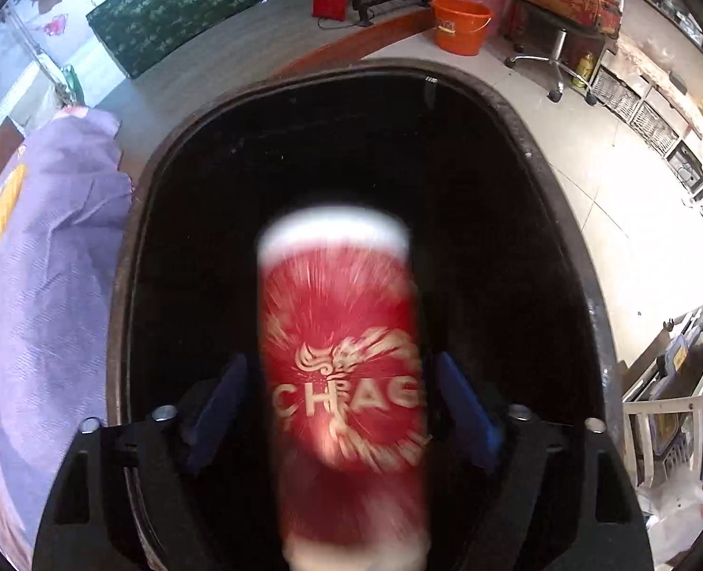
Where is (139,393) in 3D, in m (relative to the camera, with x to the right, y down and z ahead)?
(-0.099, 0.052, 0.104)

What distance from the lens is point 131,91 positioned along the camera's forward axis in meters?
1.178

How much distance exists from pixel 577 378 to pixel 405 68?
0.582ft

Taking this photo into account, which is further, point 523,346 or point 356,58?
point 356,58

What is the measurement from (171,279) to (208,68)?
4.899 ft

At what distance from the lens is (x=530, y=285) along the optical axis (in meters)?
0.109

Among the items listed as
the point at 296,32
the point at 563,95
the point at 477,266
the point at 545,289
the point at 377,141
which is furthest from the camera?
the point at 296,32

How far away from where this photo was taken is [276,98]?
5.93 inches

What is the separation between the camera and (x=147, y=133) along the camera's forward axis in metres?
0.914

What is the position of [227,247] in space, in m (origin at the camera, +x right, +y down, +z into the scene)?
(-0.096, -0.030, 0.212)

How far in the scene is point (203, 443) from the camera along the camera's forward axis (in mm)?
68

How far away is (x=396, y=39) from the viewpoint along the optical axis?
1072mm

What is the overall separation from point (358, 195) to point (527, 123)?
1044mm

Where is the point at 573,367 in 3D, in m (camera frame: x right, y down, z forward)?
(0.082, 0.031, 0.081)

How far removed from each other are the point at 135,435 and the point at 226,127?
17.8 centimetres

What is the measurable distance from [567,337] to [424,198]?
6.10 inches

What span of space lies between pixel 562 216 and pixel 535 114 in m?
1.191

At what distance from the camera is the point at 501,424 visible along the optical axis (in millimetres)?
70

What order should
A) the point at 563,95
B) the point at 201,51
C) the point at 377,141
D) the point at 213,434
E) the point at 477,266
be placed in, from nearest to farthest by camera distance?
the point at 213,434
the point at 477,266
the point at 377,141
the point at 563,95
the point at 201,51

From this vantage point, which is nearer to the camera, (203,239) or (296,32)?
(203,239)

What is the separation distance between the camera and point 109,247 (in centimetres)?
13.9

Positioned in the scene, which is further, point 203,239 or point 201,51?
point 201,51

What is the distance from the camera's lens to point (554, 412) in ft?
0.289
